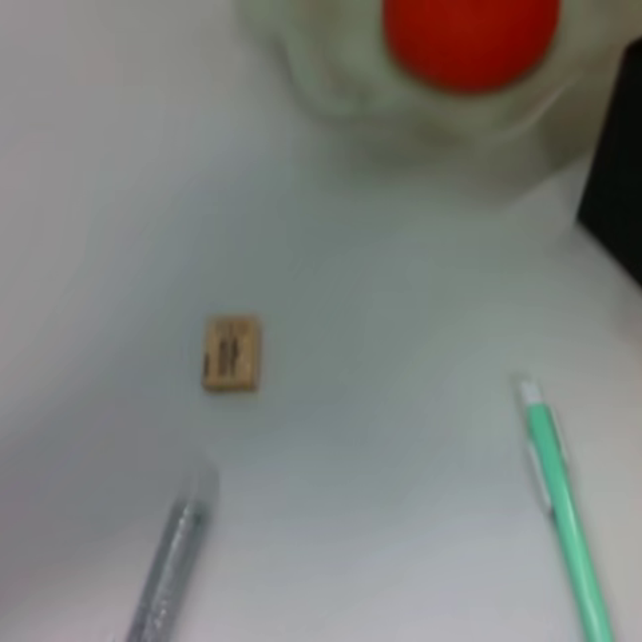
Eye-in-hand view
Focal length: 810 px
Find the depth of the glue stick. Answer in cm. 31.4 centimeters.
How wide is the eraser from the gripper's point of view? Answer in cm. 2.4 centimeters.
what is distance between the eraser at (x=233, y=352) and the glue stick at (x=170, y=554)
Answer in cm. 8.3 centimeters.
